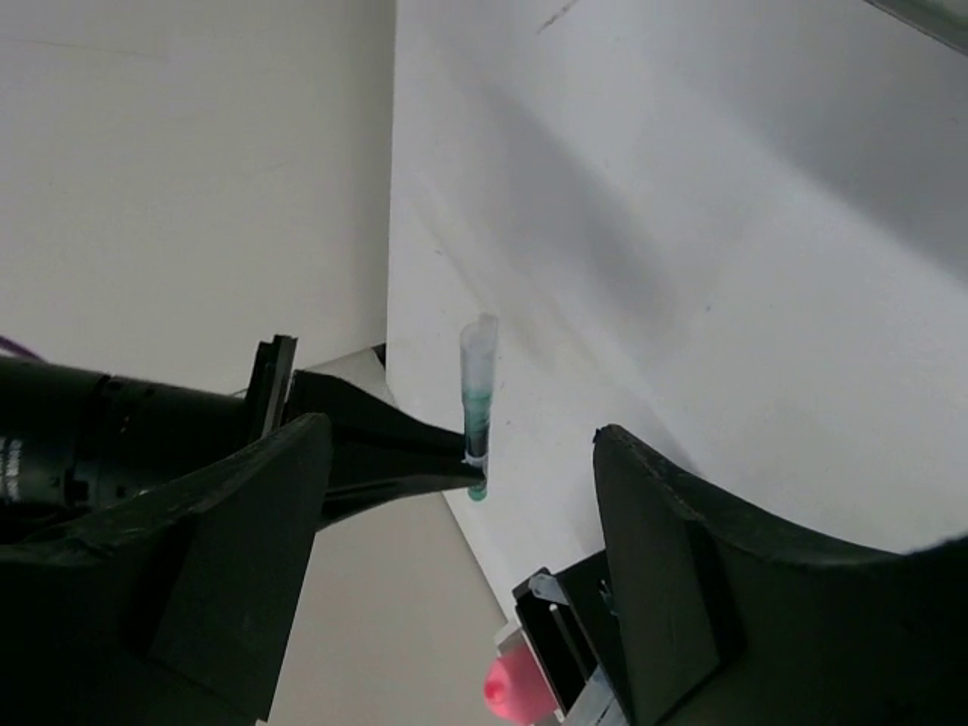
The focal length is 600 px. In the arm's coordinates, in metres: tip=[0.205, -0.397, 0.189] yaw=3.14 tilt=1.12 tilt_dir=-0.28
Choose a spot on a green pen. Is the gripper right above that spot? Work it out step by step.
Green pen: pixel (478, 409)
Where the gripper would land: (894, 289)
Gap right in the image: about -0.042 m
Gap up in the image: about -0.034 m
Image right, in the arm's axes = (cos(yaw), sin(yaw)) = (cos(3.14), sin(3.14)) = (-1.000, 0.002)
Image up, in the arm's axes = (-sin(yaw), cos(yaw)) = (-0.002, -1.000)
Move = gap right * image right + gap up * image up = -0.042 * (-1.000, 0.002) + (-0.034) * (-0.002, -1.000) = (0.042, 0.034) m
New position = tip + move = (0.205, -0.397) + (0.042, 0.034) = (0.247, -0.363) m
Length of the move = sqrt(0.042^2 + 0.034^2) = 0.054 m
Lined up (within 0.02 m)? 0.054 >= 0.02, so no
